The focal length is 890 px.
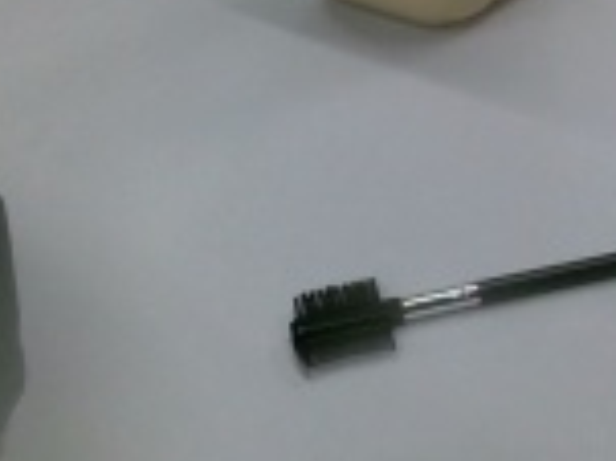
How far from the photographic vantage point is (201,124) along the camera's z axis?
1.038ft

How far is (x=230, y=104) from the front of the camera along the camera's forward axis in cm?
32.5

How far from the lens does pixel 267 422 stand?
21.5cm

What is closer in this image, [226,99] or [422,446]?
[422,446]

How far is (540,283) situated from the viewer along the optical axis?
0.232 m

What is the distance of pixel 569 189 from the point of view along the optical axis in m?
0.261

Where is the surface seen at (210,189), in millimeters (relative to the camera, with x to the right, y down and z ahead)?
(-31, -13, 287)

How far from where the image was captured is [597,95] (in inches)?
11.68

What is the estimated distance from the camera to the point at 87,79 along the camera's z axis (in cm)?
35.3

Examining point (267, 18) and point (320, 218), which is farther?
point (267, 18)

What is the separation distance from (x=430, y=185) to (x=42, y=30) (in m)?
0.209

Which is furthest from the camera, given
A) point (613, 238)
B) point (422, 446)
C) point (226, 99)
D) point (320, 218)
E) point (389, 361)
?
point (226, 99)

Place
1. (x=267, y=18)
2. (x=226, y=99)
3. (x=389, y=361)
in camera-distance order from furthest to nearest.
(x=267, y=18) → (x=226, y=99) → (x=389, y=361)

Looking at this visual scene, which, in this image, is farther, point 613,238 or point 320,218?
point 320,218

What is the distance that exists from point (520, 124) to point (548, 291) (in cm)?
7.8

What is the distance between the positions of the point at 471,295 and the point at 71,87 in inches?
7.59

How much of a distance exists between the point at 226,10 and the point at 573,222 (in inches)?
7.74

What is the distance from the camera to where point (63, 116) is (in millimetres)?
334

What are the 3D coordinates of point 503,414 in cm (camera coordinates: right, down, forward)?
(4.6, 4.2, 20.6)

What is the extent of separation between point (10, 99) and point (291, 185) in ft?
0.437

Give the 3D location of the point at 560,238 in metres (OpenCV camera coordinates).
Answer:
(0.072, 0.002, 0.247)

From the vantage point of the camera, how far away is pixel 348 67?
13.13 inches

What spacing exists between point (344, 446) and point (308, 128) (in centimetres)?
13.1
